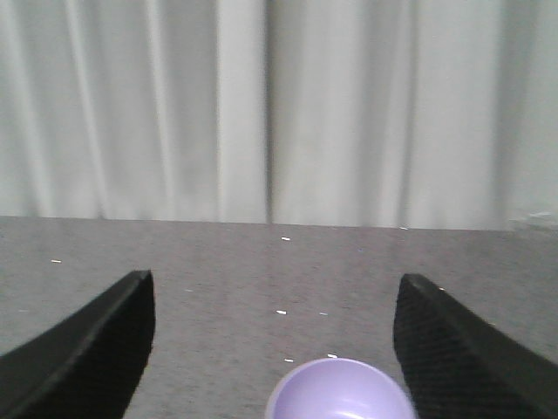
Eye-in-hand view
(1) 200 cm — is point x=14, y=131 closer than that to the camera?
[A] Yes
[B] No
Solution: A
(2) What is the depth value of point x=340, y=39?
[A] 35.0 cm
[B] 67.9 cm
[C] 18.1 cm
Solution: B
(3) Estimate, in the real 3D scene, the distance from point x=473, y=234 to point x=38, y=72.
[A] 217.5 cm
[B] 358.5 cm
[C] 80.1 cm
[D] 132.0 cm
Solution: C
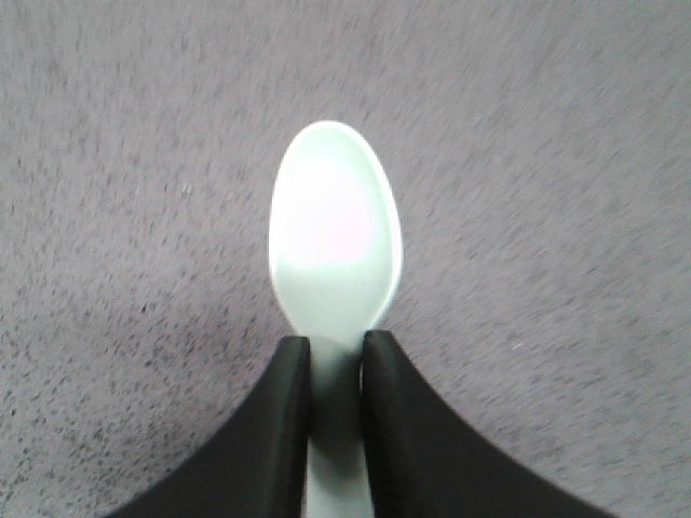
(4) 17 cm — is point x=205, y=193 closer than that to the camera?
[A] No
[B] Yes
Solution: A
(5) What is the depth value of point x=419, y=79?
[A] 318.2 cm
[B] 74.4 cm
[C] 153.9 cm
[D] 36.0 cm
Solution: D
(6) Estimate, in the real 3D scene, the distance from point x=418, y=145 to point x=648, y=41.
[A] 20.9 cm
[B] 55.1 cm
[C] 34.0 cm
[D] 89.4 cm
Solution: A
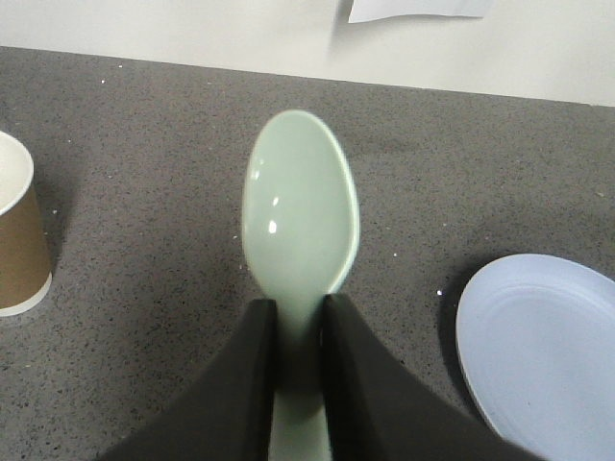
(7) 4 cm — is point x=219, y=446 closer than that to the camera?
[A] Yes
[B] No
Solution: B
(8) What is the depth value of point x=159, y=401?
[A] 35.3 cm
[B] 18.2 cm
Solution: A
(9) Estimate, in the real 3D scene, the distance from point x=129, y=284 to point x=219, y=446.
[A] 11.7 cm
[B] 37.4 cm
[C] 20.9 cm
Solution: B
